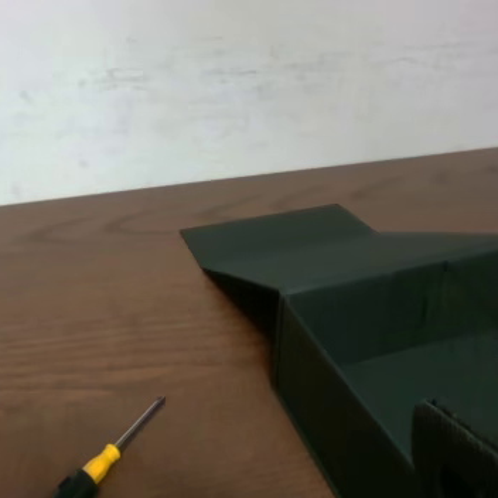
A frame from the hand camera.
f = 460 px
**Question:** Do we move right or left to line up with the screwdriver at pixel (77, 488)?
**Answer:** Left

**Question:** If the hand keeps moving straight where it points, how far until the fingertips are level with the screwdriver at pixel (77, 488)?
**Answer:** 9.7 cm

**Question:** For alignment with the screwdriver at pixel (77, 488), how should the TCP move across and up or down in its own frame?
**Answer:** Left by 6.2 cm and down by 15.1 cm

